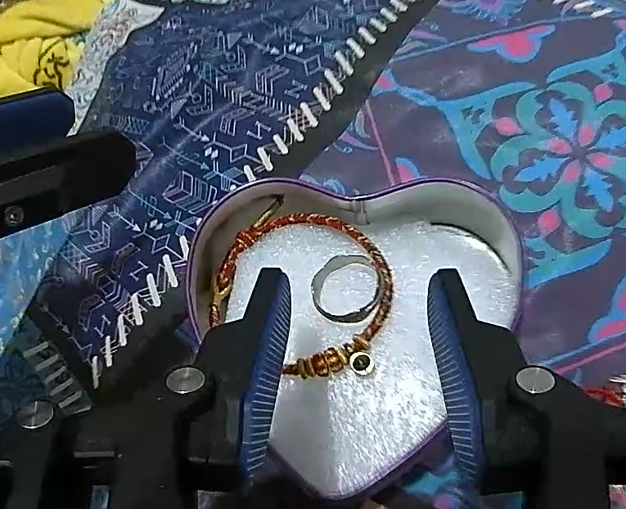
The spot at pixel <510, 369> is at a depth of 0.085 meters.
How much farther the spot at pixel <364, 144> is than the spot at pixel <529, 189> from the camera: 0.028 meters.
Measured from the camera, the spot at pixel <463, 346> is 0.092 meters away.
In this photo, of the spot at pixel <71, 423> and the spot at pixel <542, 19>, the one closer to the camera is the spot at pixel <71, 423>.
